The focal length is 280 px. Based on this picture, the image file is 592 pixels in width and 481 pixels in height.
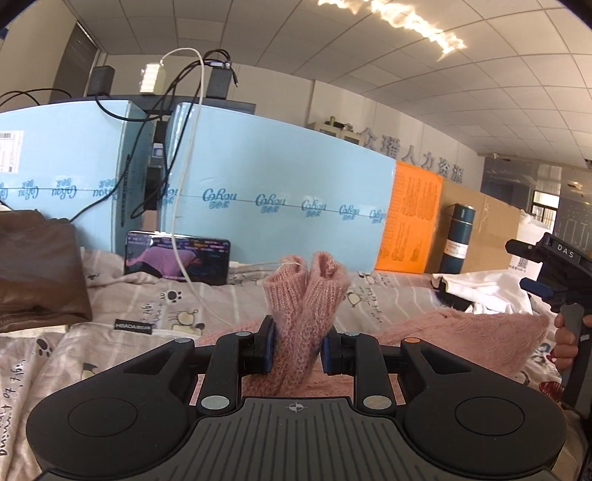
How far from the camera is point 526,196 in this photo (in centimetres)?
461.4

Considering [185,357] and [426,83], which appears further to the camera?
[426,83]

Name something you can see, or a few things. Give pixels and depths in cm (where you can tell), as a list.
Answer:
- printed bedsheet (111, 333): 22.9 cm
- brown jacket (36, 274)
- pink sweater (306, 295)

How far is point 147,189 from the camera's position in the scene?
497mm

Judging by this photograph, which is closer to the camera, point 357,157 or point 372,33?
point 357,157

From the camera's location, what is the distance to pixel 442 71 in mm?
2414

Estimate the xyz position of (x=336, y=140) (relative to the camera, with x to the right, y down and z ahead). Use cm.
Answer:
(7.3, -21.2, 48.0)

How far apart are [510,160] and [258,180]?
21.875ft

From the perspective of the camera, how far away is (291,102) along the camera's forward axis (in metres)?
3.790

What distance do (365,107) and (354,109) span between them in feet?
0.734

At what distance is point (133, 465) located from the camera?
35 millimetres

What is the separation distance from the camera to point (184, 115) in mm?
337

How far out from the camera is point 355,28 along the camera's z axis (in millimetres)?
2049

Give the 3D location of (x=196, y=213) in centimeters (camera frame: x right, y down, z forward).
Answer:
(-15.1, -6.2, 39.1)

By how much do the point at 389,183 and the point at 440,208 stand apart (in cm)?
22.2

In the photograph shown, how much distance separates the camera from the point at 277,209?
1.504ft

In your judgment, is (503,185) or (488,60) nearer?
(488,60)

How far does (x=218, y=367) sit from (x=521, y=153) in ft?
20.487
